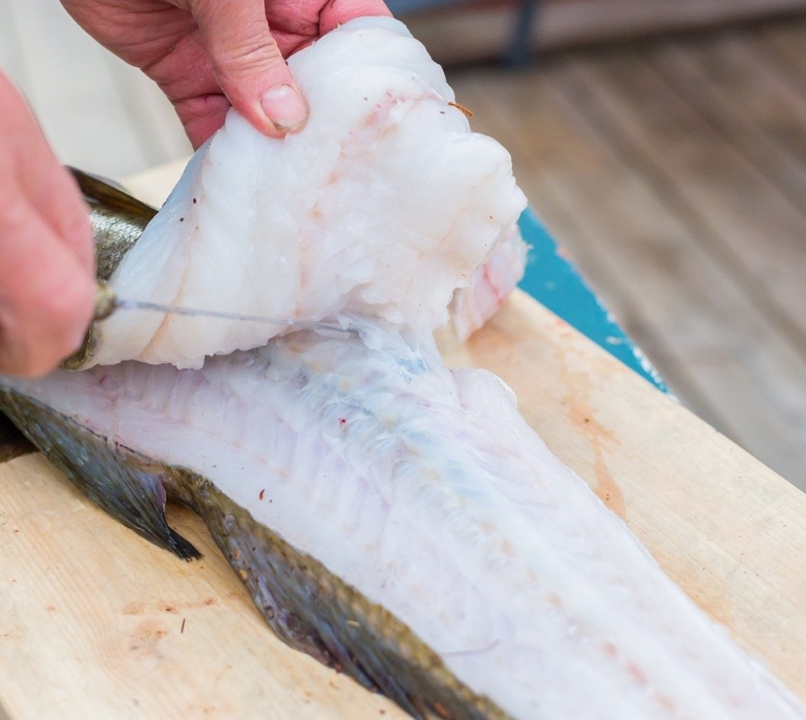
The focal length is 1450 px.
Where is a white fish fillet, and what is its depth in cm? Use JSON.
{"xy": [322, 210], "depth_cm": 52.5}
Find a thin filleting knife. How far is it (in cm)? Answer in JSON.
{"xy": [124, 303], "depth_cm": 51.8}
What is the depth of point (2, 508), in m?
0.57
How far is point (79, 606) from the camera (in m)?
0.53
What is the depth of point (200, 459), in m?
0.56
